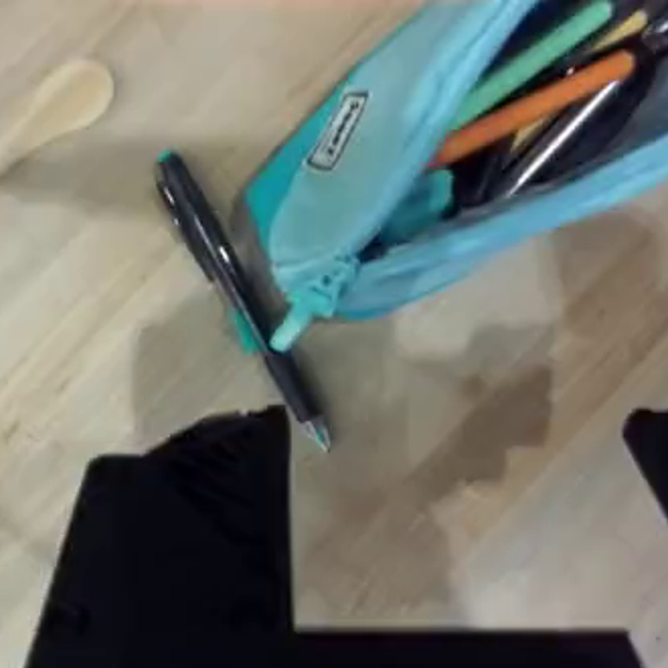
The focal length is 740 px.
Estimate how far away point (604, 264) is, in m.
0.34
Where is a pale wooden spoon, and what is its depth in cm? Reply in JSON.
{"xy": [1, 142], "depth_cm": 30.3}
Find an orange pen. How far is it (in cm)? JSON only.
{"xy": [543, 106], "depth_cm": 28.9}
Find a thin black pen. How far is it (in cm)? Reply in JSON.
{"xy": [235, 294], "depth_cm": 31.5}
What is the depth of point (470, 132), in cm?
28.3
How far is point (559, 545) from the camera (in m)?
0.35
